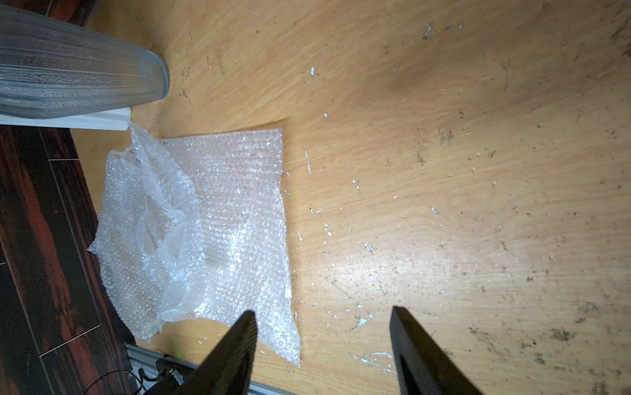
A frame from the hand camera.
the bubble wrap roll ahead of fingertips along the tool axis:
0.237 m
required lateral move for the bubble wrap roll:
left
